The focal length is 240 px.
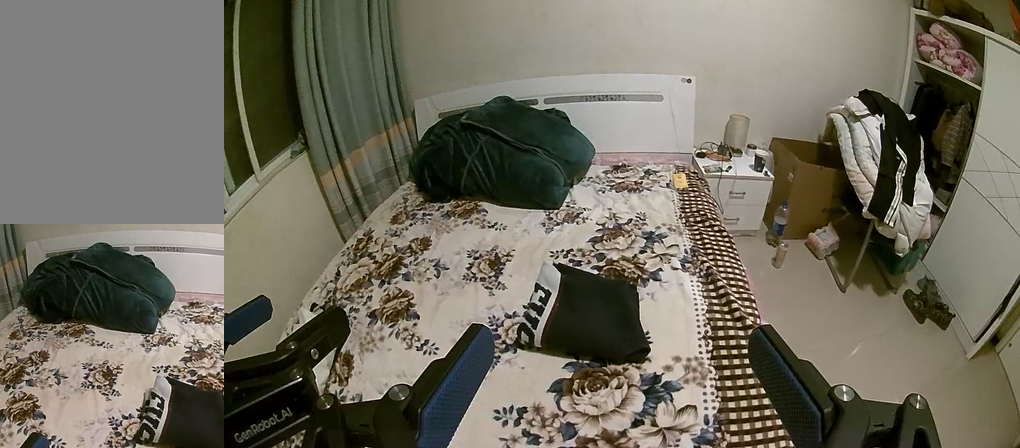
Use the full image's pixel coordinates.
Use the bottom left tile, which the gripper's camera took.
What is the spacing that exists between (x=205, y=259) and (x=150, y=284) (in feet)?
1.949

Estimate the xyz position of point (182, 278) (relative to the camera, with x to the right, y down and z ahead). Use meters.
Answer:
(0.542, -0.466, 1.756)

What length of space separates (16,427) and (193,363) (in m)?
0.818

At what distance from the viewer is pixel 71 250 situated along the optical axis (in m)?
1.870

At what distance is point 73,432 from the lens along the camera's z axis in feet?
2.571

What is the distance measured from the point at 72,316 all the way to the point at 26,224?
1.127 metres

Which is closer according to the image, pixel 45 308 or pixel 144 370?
pixel 144 370

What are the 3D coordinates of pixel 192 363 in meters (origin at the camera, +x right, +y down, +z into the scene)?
(0.372, 0.122, 1.042)

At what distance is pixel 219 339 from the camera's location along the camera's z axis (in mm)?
1178

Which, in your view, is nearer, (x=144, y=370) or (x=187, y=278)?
(x=144, y=370)

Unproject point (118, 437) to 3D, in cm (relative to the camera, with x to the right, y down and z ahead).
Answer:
(1.5, 34.5, 74.8)

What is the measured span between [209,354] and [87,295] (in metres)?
0.750

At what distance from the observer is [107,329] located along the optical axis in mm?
1344

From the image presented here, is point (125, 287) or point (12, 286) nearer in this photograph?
point (125, 287)

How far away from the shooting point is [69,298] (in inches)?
53.65

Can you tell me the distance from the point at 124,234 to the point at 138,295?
0.683 metres

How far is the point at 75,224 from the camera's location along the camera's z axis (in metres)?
1.789

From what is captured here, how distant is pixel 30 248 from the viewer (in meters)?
1.927

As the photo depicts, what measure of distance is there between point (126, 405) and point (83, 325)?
66.8cm

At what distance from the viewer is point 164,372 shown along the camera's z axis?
1.007m

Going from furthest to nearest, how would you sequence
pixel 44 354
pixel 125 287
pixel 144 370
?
1. pixel 125 287
2. pixel 44 354
3. pixel 144 370

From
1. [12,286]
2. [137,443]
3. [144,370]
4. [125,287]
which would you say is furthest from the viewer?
[12,286]

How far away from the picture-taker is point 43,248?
190.7cm
